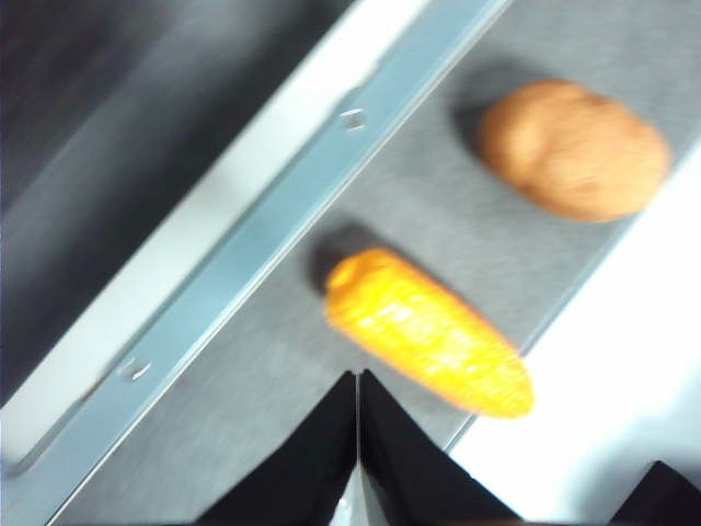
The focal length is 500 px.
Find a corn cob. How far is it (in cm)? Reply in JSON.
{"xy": [427, 333], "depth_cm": 22.6}
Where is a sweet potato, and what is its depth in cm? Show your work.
Position in the image: (574, 149)
Edge pixels: (499, 100), (649, 201)
Apparent size = sqrt((649 - 499)^2 + (201 - 100)^2) = 181 px
True size: about 8.2 cm
Distance = focal length * true size / apparent size = 500 * 8.2 / 181 = 22.7 cm
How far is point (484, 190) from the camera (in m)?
0.270
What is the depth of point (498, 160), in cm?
23.4
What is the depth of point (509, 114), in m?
0.224
